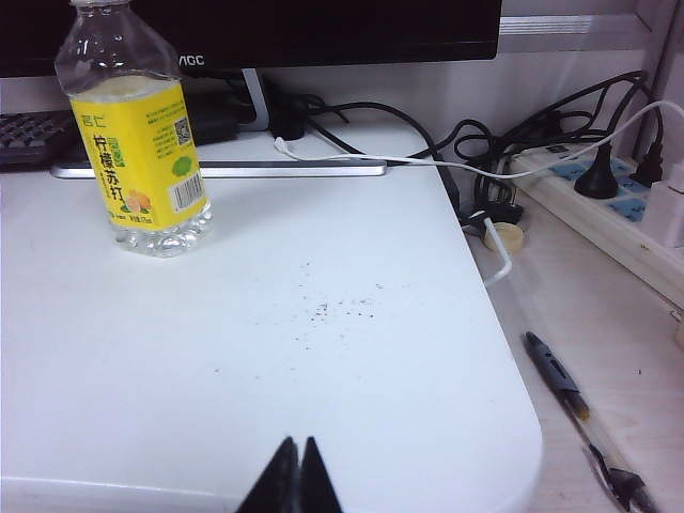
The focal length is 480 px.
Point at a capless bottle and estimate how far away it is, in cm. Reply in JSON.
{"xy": [135, 128], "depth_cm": 27.5}
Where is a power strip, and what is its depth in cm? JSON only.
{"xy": [609, 204], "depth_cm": 42.3}
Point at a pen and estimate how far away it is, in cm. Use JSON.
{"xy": [566, 390], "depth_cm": 28.5}
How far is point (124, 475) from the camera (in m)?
0.196
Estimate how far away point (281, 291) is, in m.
0.294
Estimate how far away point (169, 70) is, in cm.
28.4
